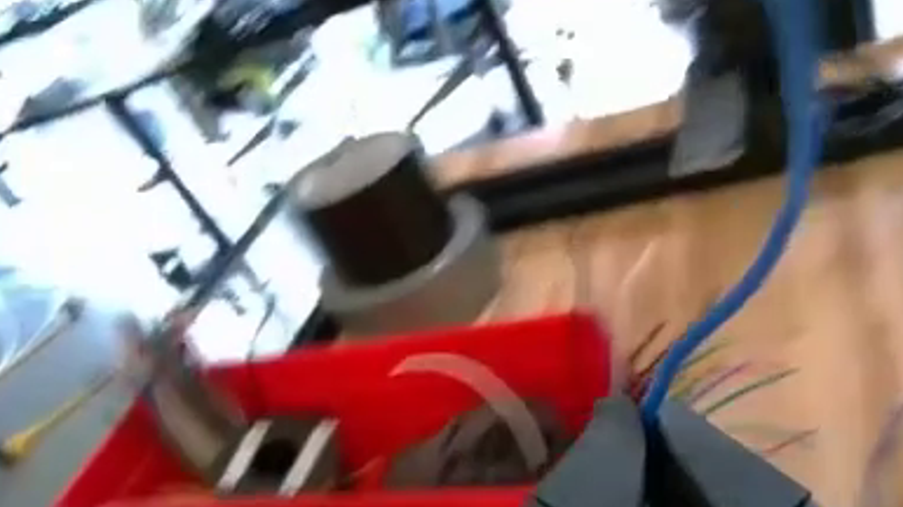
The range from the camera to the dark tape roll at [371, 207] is 51 centimetres.
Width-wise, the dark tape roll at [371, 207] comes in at 9 centimetres.
